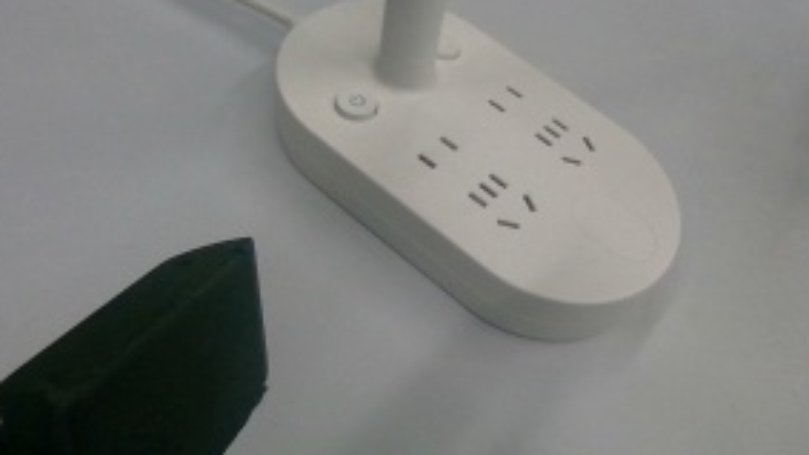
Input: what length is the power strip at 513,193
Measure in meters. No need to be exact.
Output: The physical length of the power strip at 513,193 comes to roughly 0.17 m.
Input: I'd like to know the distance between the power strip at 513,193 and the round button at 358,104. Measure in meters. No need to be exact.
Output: Measured point to point, the power strip at 513,193 and the round button at 358,104 are 0.07 m apart.
